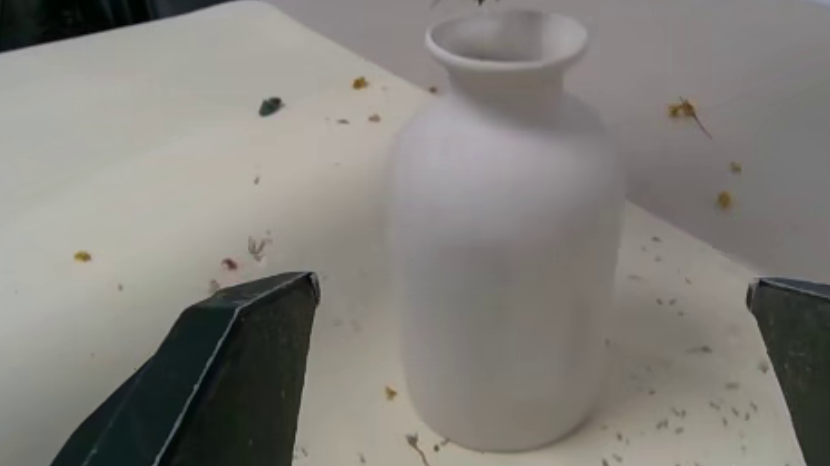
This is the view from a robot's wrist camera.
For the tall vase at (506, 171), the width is 7.1 cm.
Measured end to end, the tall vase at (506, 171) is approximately 14.6 cm.
